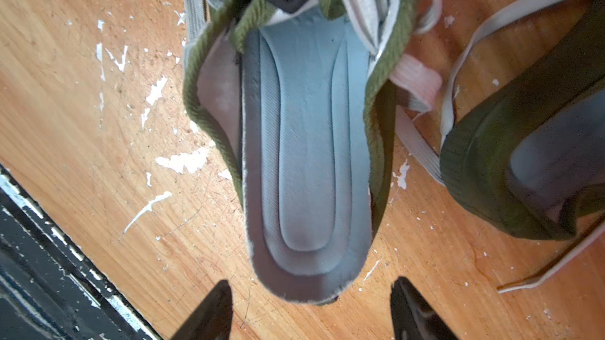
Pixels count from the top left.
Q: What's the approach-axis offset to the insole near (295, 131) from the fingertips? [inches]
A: Approximately 1.5 in
